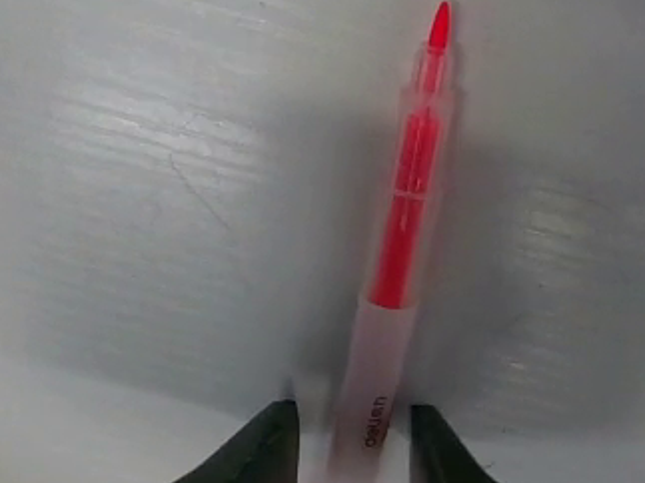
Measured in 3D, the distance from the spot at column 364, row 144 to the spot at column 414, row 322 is 3 centimeters.
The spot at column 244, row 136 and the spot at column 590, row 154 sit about 5 centimeters from each other.
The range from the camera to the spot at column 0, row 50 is 12 centimeters.
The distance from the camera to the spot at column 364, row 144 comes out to 12 centimeters.
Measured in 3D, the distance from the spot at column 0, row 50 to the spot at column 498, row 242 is 8 centimeters.
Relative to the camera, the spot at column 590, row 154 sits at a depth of 12 centimeters.
